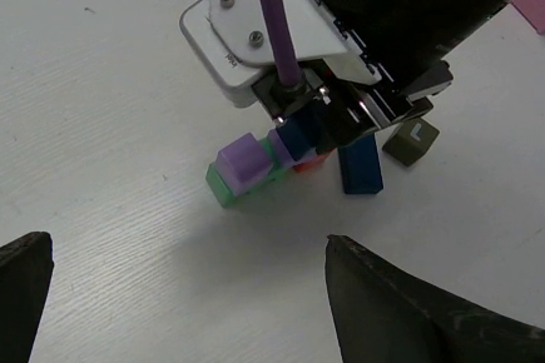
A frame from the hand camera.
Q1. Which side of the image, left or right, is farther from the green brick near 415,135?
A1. left

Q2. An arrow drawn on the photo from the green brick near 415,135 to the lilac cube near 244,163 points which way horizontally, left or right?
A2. left

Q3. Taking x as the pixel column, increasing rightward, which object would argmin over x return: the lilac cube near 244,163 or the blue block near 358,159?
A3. the lilac cube

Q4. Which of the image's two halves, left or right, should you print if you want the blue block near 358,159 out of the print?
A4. left

